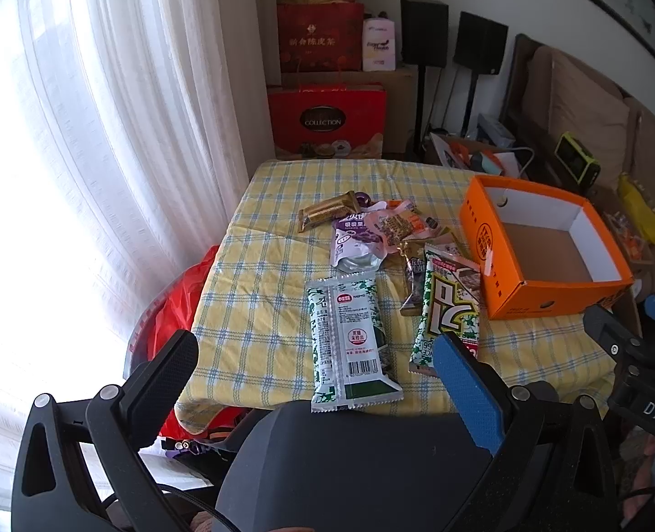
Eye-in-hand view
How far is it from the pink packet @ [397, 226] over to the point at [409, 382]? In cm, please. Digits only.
17.8

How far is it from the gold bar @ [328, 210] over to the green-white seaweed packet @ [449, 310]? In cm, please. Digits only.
19.3

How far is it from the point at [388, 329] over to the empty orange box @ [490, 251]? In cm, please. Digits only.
14.6

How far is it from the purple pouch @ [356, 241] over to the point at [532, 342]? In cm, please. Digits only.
24.3

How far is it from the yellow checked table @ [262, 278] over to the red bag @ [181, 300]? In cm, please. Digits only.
20.3

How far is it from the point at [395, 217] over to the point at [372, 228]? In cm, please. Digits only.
3.4

